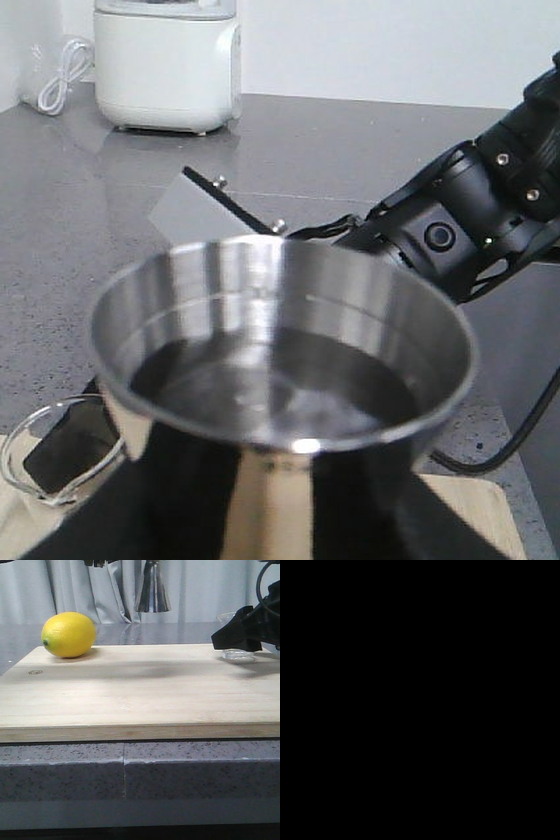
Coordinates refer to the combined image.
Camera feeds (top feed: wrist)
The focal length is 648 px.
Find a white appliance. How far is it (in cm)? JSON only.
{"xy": [168, 55], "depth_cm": 83.8}
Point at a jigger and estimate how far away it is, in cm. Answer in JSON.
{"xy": [283, 345], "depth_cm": 11.2}
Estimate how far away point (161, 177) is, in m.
0.750
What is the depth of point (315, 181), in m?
0.779
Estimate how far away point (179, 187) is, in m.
0.222
